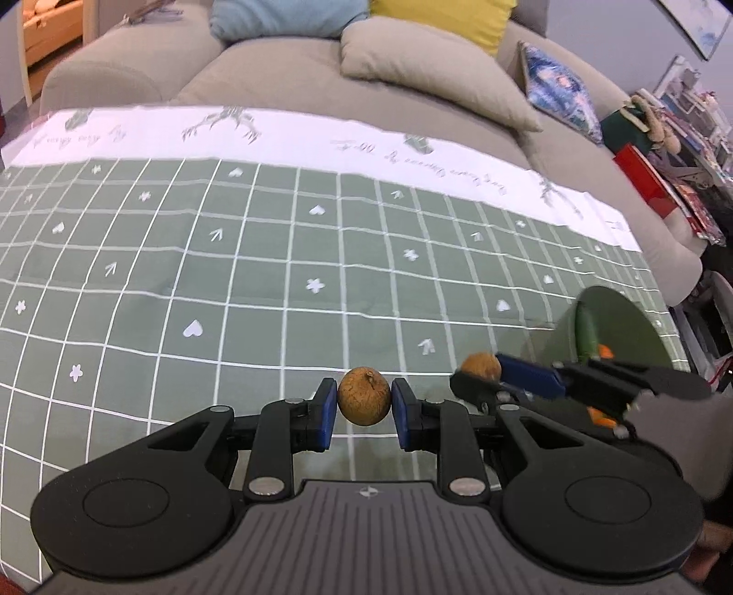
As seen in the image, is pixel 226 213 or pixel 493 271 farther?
pixel 493 271

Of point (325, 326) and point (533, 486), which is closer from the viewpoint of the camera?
point (533, 486)

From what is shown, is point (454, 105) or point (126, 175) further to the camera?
point (454, 105)

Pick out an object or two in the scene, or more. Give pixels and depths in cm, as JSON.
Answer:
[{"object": "green grid tablecloth", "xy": [229, 284], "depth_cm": 26.4}, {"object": "green cloth", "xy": [257, 293], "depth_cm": 26.7}, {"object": "sofa", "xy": [412, 115], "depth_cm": 53.5}]

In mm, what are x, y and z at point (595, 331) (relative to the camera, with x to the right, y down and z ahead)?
(206, 23, 261)

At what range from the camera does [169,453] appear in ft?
0.209

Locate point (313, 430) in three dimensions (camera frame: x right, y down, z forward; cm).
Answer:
(-1.6, 3.7, 9.7)

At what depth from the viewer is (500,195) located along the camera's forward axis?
1.531 ft

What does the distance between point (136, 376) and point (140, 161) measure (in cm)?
27.4

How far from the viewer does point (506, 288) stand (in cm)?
35.2

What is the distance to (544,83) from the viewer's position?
791 mm

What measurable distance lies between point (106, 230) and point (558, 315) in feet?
1.614

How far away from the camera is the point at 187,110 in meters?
0.395

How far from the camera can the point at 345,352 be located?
0.261 metres

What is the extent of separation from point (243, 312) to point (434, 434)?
199 millimetres

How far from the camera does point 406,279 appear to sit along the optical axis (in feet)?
1.043

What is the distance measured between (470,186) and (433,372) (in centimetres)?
30.2

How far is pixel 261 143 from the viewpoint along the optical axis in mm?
384
